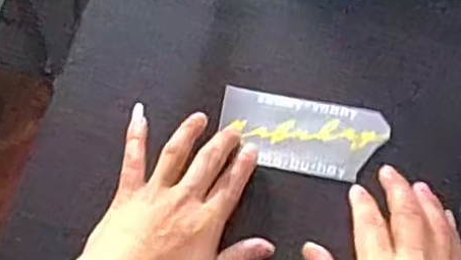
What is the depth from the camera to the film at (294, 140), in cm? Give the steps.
Opposite edges: (221, 109), (390, 139)
Physical span parallel to the image plane ≈ 14.5 cm
Apparent span = √((390 - 221)² + (139 - 109)²) = 172 px
Focal length ≈ 680 px
Distance = focal length · physical span / apparent span = 680 · 14.5 / 172 = 57.3 cm
